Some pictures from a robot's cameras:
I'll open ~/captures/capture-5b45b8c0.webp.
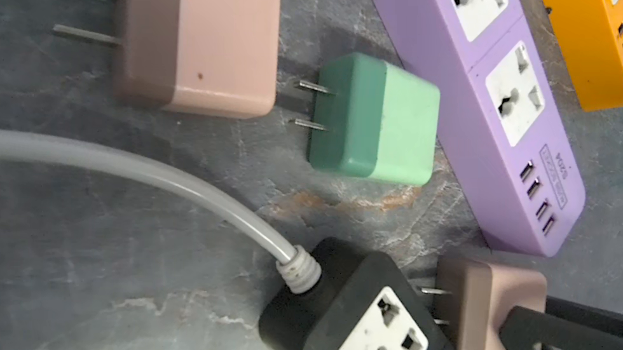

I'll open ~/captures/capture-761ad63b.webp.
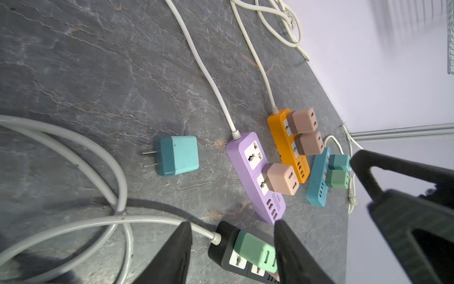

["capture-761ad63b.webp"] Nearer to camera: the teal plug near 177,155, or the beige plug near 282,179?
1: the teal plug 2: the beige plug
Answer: 1
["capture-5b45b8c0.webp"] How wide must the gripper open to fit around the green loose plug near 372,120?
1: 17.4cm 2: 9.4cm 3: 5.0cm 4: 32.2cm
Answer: 3
